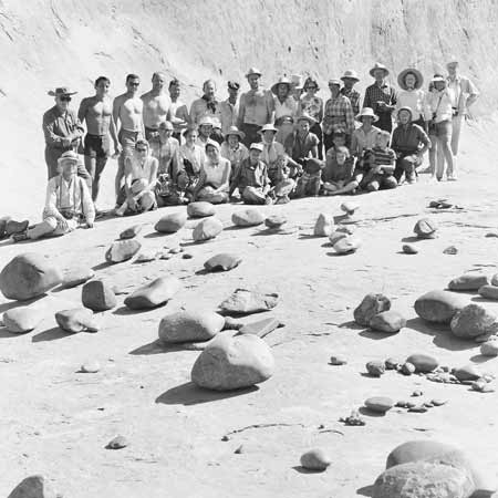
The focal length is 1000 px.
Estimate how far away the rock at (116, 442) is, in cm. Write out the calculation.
Endpoints: (105, 446), (127, 441)
Actual span ≈ 12.1 cm
Apparent span = √((127 − 105)² + (446 − 441)²) = 23 px
Depth = focal length × actual span / apparent span = 1000 × 12.1 / 23 = 526.1 cm
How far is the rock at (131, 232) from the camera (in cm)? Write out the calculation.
Endpoints: (119, 236), (142, 228)
Actual span ≈ 23.3 cm
Apparent span = √((142 − 119)² + (236 − 228)²) = 24 px
Depth = focal length × actual span / apparent span = 1000 × 23.3 / 24 = 970.8 cm
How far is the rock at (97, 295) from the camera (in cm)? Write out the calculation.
Endpoints: (81, 296), (116, 296)
Actual span ≈ 27.8 cm
Apparent span = 116 − 81 = 35 px
Depth = focal length × actual span / apparent span = 1000 × 27.8 / 35 = 794.3 cm
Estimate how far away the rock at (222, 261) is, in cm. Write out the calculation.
Endpoints: (203, 263), (241, 261)
Actual span ≈ 31.2 cm
Apparent span = √((241 − 203)² + (263 − 261)²) = 38 px
Depth = focal length × actual span / apparent span = 1000 × 31.2 / 38 = 821.1 cm
